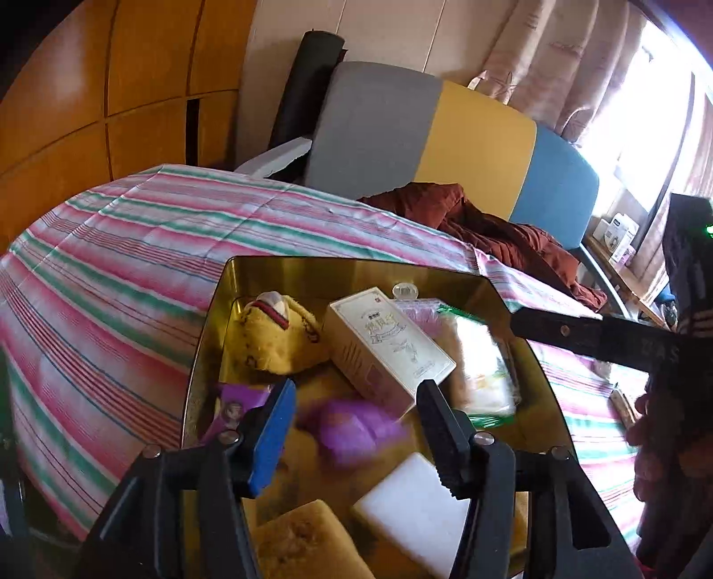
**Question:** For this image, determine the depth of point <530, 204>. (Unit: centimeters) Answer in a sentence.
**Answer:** The depth of point <530, 204> is 79.4 centimeters.

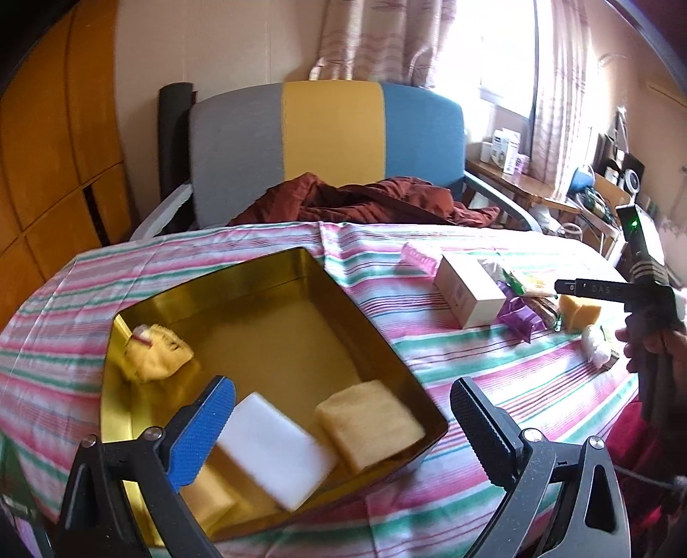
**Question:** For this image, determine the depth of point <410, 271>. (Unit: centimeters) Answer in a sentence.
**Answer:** The depth of point <410, 271> is 39.6 centimeters.

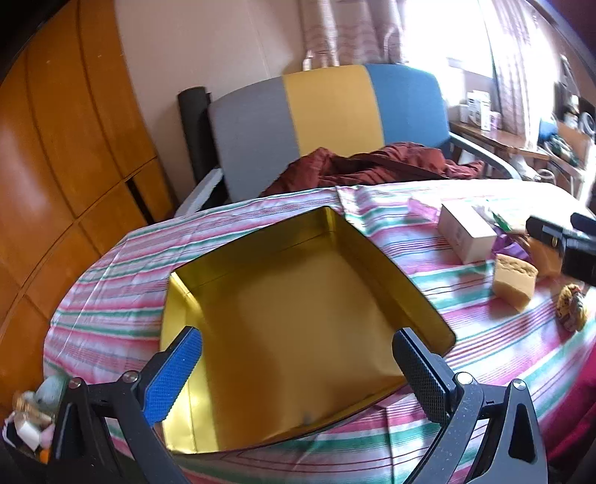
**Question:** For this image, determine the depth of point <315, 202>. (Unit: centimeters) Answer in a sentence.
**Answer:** The depth of point <315, 202> is 47.3 centimeters.

